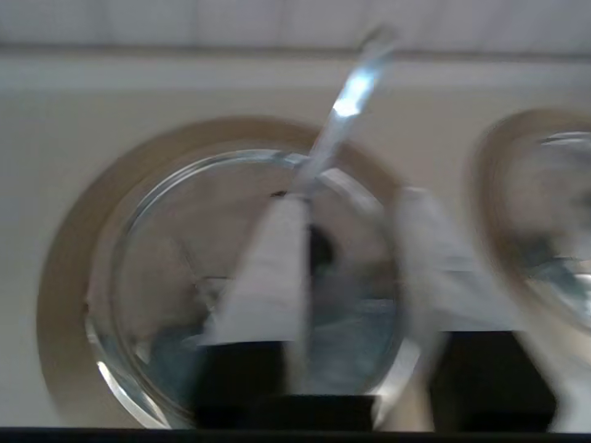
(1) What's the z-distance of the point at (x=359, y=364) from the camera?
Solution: It's roughly 0.303 metres from the lens.
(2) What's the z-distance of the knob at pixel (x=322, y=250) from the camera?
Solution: It's roughly 0.339 metres from the lens.
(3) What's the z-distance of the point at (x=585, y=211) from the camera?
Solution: It's roughly 0.419 metres from the lens.
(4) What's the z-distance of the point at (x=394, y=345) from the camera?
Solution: It's roughly 0.311 metres from the lens.
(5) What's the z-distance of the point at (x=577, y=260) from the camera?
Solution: It's roughly 0.386 metres from the lens.
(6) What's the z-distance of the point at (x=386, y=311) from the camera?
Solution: It's roughly 0.324 metres from the lens.
